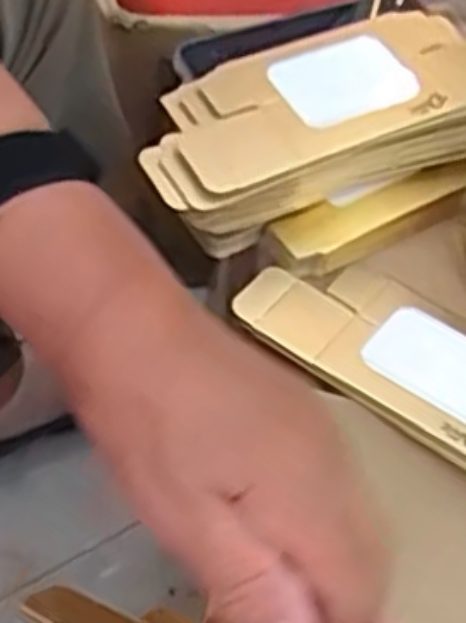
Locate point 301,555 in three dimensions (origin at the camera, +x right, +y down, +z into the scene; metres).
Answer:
(0.022, 0.079, 0.326)

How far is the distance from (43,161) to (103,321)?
64 mm

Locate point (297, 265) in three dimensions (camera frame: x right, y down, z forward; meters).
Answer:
(0.033, -0.023, 0.542)

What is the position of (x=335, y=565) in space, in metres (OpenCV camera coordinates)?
(0.033, 0.083, 0.329)

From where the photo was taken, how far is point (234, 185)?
19.93 inches

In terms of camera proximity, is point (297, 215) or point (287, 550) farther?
point (297, 215)

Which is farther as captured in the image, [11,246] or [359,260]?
[359,260]

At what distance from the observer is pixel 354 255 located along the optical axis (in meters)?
0.559

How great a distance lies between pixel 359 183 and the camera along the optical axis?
553mm

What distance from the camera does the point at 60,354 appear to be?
0.330 metres

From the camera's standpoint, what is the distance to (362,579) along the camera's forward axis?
0.332 metres

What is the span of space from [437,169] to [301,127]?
85mm

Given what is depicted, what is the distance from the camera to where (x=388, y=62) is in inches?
22.75

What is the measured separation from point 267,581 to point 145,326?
89 millimetres

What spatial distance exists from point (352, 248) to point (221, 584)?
0.275 metres

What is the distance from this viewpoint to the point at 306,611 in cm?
31.5

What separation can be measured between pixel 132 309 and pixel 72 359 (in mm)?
25

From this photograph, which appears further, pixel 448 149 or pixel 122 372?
pixel 448 149

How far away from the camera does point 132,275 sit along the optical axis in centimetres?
34.1

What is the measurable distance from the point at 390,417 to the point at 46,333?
214 mm

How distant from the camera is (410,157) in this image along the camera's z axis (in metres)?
0.558
